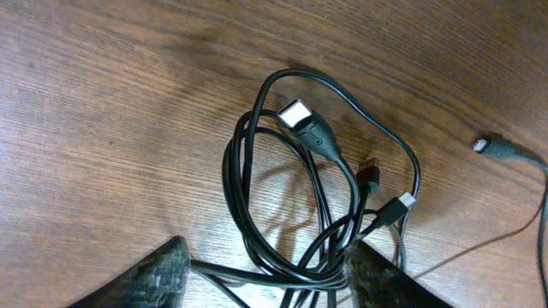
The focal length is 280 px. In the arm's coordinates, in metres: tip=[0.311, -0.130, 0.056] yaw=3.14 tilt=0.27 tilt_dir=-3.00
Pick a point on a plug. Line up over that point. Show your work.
Plug: at (309, 127)
Spot straight below the gripper: (251, 194)
Offset right in the picture ≈ 0.029 m
Offset up in the picture ≈ 0.028 m
Picture right, in the arm's axes = (cos(yaw), sin(yaw)) = (cos(3.14), sin(3.14)) = (-1.000, 0.002)
Picture up, in the arm's axes = (-sin(yaw), cos(yaw)) = (-0.002, -1.000)
Move = offset right × picture right + offset up × picture up = 0.029 × (-1.000, 0.002) + 0.028 × (-0.002, -1.000) = (-0.029, -0.028) m
Target = tip + move = (0.311, -0.130) + (-0.029, -0.028) = (0.282, -0.158) m
Length of the move = √((-0.029)² + (-0.028)²) = 0.040 m
Lined up before the move (within 0.02 m)? 0.040 ≥ 0.02, so no
